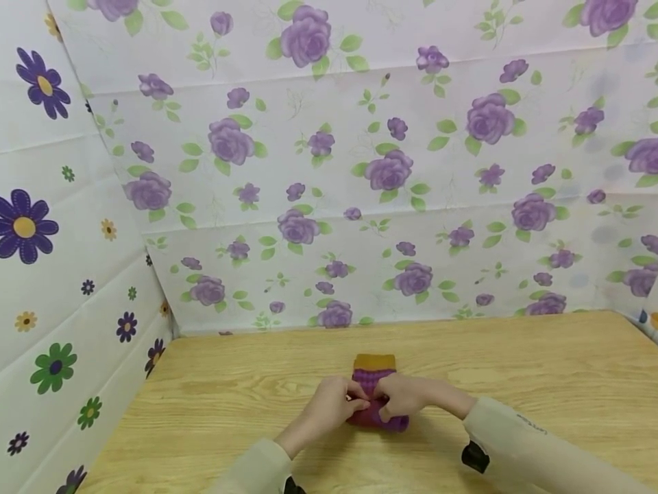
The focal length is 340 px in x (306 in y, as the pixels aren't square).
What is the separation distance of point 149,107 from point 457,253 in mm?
645

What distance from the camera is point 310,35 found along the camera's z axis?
0.527m

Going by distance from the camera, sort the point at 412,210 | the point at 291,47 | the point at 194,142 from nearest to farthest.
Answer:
the point at 291,47
the point at 194,142
the point at 412,210

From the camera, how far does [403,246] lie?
0.702 m

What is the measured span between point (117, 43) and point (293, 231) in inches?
17.28

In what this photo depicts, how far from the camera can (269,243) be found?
69.6cm

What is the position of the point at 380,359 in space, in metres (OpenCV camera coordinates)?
(0.098, 0.239, 0.646)

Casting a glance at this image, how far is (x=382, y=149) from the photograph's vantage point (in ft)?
2.004

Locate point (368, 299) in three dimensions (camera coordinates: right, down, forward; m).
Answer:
(0.087, 0.129, 0.755)

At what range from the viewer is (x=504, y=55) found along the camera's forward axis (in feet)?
1.793

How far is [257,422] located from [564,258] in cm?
69.2

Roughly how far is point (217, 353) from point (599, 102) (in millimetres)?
899

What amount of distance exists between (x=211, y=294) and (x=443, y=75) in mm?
652

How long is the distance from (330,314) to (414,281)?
0.205 meters

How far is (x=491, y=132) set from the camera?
0.598 m

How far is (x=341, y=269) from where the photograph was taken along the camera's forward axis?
2.391 ft

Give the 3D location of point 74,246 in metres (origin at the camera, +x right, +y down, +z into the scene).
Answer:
(-0.370, -0.001, 0.478)

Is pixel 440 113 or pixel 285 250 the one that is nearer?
pixel 440 113

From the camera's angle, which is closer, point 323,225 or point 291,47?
point 291,47

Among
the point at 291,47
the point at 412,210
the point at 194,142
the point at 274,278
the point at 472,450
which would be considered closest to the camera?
the point at 472,450

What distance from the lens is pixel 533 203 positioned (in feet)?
2.154

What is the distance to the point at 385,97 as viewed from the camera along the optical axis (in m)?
0.571

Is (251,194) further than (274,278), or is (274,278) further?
(274,278)
